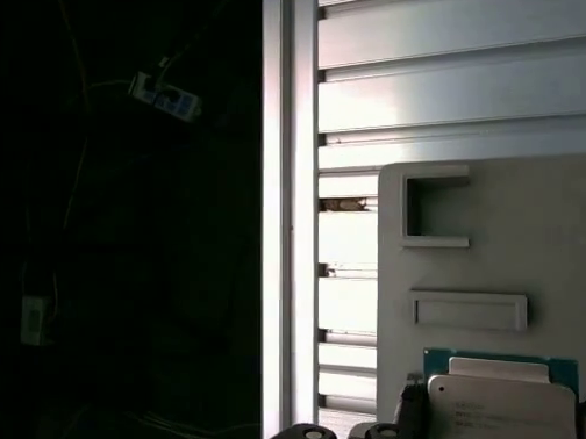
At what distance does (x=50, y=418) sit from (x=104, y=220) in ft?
2.000

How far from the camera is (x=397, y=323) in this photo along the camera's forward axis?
0.631 feet

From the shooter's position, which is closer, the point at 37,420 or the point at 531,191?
the point at 531,191

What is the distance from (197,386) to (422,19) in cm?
107.5

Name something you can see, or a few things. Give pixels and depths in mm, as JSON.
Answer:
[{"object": "slatted aluminium table", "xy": [469, 76], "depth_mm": 235}, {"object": "grey tray", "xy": [515, 237], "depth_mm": 200}]

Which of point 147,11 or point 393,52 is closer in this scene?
point 393,52

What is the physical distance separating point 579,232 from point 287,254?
139 mm

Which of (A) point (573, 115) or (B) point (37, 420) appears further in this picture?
(B) point (37, 420)

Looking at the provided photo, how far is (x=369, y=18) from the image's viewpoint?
0.824 ft

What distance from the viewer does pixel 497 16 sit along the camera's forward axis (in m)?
0.231

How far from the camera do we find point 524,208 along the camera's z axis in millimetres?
200

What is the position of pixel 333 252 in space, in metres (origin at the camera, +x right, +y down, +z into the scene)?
(0.022, 0.018, 0.252)

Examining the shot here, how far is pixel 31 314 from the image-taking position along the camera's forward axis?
131.4 cm

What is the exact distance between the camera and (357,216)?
0.249 m

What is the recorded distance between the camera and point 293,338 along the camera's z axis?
25.3 centimetres

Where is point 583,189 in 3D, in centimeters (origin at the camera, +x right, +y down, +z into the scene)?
(12.1, -1.2, 19.5)

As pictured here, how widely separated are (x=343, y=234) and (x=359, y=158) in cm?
4.2

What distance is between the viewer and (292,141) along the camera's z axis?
10.29 inches
